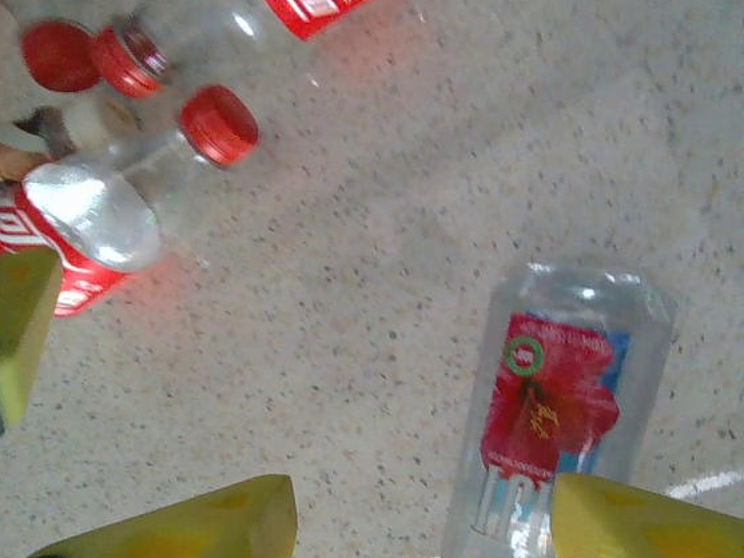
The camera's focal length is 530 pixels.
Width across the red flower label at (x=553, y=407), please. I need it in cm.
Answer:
It measures about 3.8cm.
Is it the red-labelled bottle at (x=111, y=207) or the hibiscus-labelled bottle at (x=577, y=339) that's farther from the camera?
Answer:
The red-labelled bottle, it's more distant.
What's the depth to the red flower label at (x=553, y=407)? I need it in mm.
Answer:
Depth: 165mm.
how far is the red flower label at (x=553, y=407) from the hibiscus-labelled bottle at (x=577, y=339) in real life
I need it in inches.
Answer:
The distance is about 0.9in.
